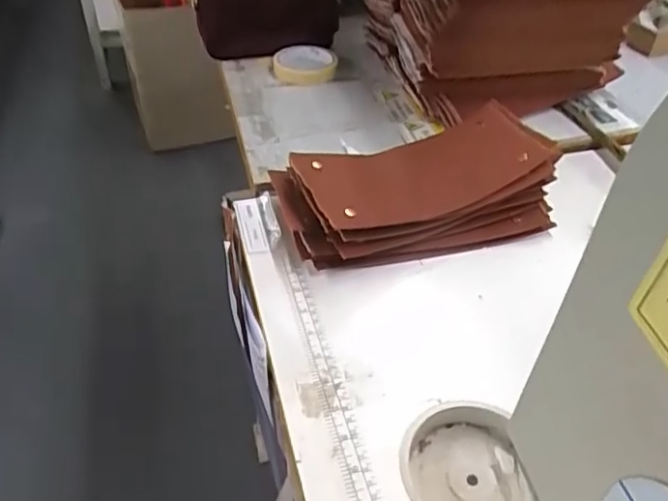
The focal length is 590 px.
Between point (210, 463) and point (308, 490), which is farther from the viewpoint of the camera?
point (210, 463)

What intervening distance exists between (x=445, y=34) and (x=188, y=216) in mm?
1211

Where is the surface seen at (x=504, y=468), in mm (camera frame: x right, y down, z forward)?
(124, 158, 430)

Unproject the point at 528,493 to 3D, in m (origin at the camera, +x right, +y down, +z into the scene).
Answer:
(0.137, 0.172, 0.419)

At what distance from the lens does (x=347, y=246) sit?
53.4 centimetres

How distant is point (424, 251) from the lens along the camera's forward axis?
0.57 m

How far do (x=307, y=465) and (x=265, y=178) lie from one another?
1.018ft

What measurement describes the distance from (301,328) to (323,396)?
0.224ft

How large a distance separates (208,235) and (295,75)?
940 mm

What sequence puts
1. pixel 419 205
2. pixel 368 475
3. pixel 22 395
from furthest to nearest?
pixel 22 395 → pixel 419 205 → pixel 368 475

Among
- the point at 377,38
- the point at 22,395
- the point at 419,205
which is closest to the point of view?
the point at 419,205

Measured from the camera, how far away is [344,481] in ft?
1.37

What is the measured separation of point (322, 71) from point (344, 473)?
543 mm

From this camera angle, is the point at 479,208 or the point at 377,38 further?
the point at 377,38

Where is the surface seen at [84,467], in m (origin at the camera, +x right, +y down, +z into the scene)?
(-0.609, 0.530, 1.438)

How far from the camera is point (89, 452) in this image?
4.736 feet

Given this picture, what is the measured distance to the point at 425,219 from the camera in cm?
56.2

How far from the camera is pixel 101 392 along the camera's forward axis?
147.0 cm

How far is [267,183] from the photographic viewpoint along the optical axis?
625 millimetres

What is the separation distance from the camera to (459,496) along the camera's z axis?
1.376 feet

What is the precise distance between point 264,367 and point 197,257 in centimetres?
122.6

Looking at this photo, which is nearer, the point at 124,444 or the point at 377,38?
the point at 377,38

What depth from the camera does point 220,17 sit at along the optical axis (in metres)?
0.83
